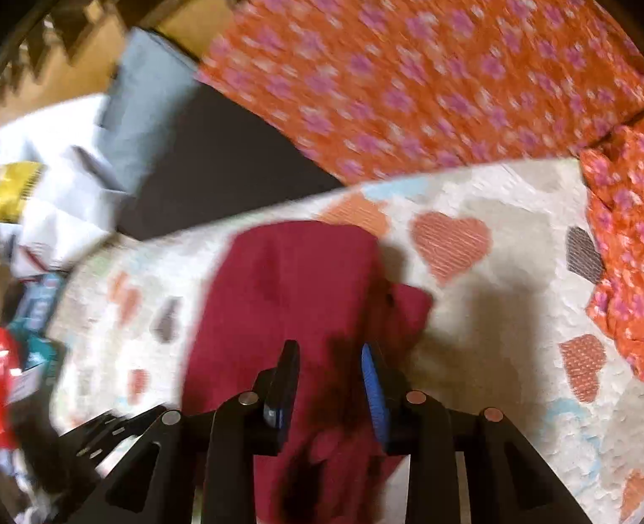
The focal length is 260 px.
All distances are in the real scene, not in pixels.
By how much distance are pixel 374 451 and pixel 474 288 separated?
0.161 metres

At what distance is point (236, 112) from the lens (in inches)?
12.49

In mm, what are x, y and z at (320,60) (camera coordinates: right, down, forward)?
(-3, -248, 246)

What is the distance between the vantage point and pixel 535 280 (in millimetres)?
182

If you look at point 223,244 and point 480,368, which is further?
point 223,244

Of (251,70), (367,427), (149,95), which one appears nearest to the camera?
(367,427)

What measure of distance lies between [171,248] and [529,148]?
2.146ft

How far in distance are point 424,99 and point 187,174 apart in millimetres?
411

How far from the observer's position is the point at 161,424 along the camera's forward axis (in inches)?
2.22

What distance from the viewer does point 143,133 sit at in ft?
1.268

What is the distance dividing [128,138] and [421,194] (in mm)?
580

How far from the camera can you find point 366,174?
375 millimetres

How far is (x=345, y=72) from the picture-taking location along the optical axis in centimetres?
25.4

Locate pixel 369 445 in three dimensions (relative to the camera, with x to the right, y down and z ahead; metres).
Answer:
(0.032, 0.124, 0.143)

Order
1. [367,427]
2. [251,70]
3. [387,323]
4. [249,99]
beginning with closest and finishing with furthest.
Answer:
[367,427] < [387,323] < [251,70] < [249,99]

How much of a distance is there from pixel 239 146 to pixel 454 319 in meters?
0.374

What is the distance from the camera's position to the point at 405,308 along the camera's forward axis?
0.195 m

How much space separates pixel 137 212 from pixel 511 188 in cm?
76.2

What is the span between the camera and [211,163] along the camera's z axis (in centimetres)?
39.5

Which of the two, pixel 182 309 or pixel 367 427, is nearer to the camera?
pixel 367 427

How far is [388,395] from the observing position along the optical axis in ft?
0.248

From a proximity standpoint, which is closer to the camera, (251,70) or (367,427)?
(367,427)

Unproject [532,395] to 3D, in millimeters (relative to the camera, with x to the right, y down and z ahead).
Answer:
(168, 101, 134)
